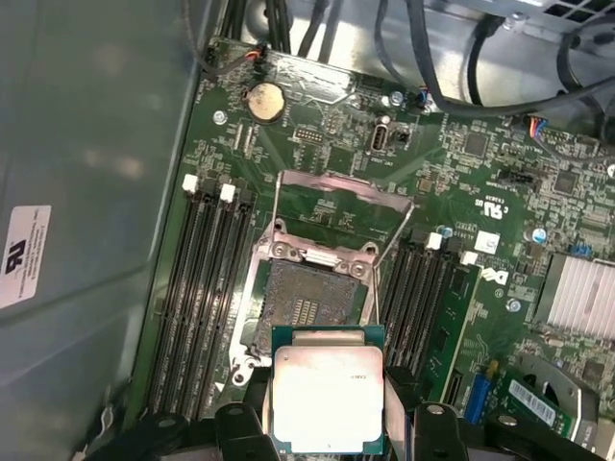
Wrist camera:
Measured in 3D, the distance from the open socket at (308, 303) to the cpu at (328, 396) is 3.2in.
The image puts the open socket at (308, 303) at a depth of 8.8in.
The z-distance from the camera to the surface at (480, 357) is 9.1in.
